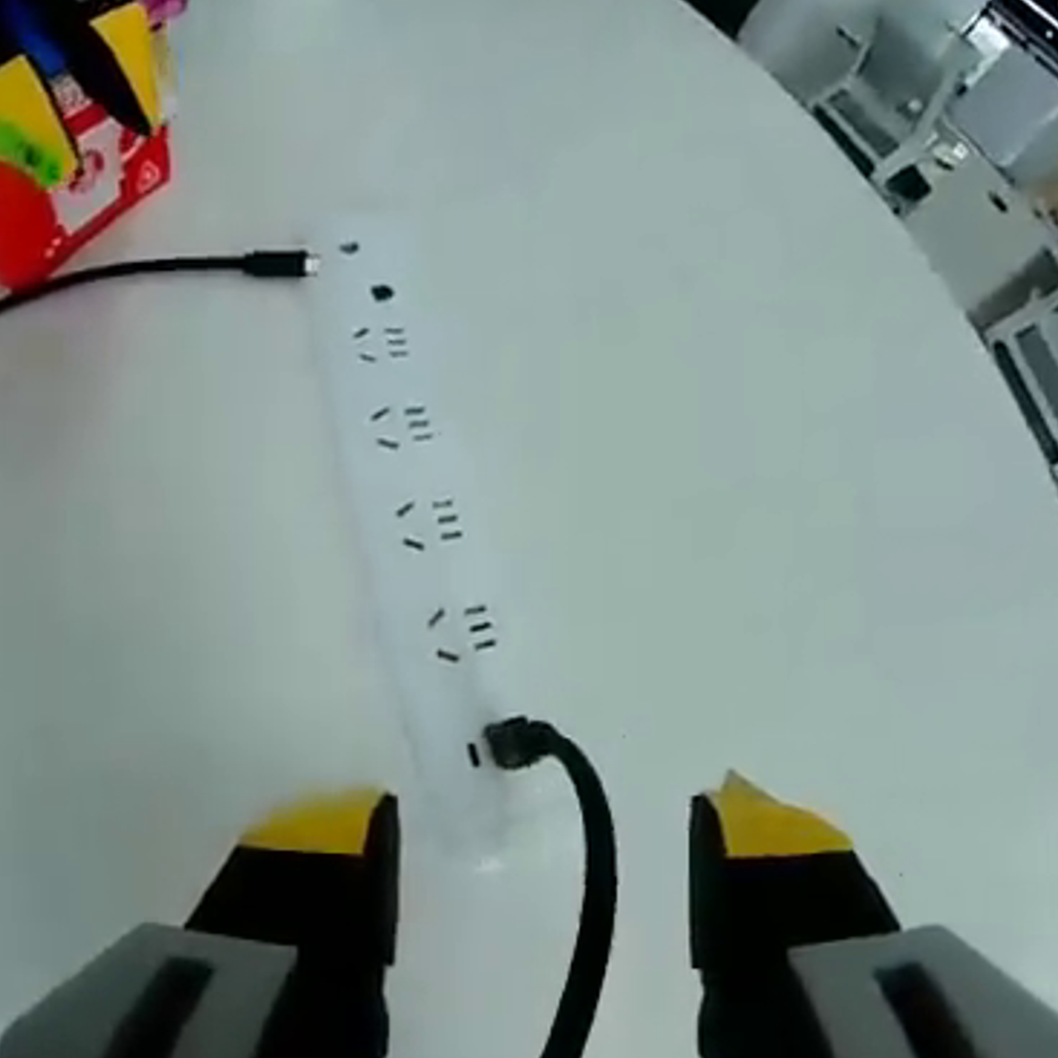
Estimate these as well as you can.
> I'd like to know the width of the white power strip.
4.4 centimetres
